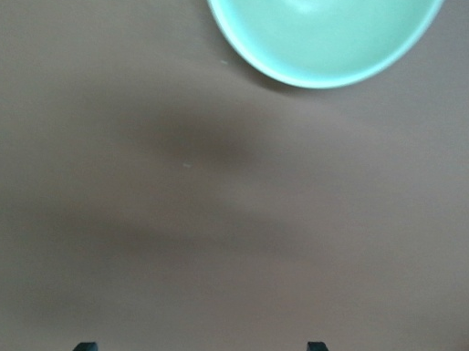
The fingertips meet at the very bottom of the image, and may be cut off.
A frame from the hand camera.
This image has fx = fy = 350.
- Side of the dusty blue plate at [307, 39] with respect to the end effector: left or right?
- right
- Report the dusty blue plate at [307, 39]'s offset above or below the gripper's aim line in the tool frame.
- 0.178 metres up
- How far away along the pointing direction is the dusty blue plate at [307, 39] from the gripper fingertips?
- 0.097 metres
